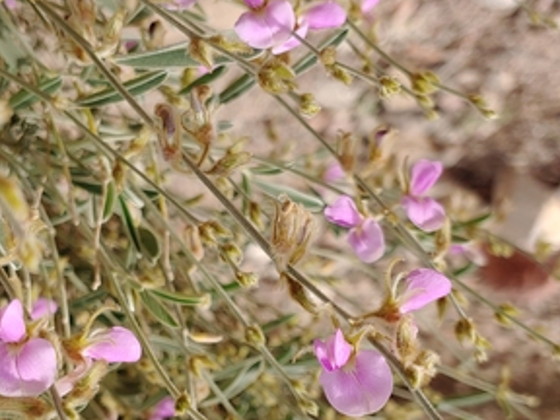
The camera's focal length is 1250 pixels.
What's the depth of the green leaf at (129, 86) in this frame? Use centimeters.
Approximately 16.3 centimeters.

